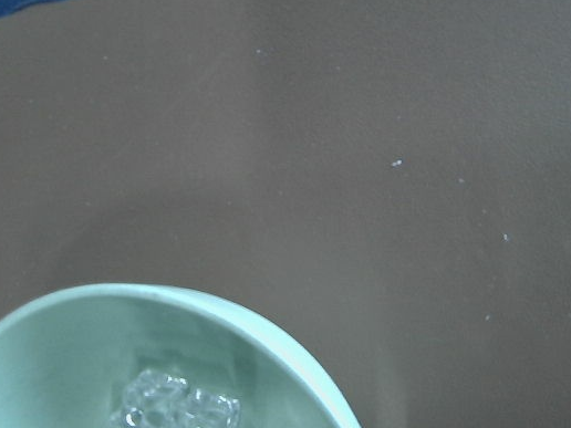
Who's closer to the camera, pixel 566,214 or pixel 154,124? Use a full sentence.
Measured from the camera, the closer of pixel 566,214 and pixel 154,124 is pixel 566,214.

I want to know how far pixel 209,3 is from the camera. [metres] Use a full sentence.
Relative to the camera, pixel 209,3 sits at a depth of 0.179m.

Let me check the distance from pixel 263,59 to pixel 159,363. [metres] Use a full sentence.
In the real scene, pixel 263,59 and pixel 159,363 are separated by 0.111m, point to point.

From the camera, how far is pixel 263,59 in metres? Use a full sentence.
Seen from the camera, pixel 263,59 lies at a depth of 0.175m.

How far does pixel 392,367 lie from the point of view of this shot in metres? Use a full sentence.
From where the picture was taken, pixel 392,367 is about 0.168m away.

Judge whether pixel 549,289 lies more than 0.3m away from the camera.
No.

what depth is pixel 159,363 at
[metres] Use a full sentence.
From the viewpoint of this photo, pixel 159,363 is 0.177m away.

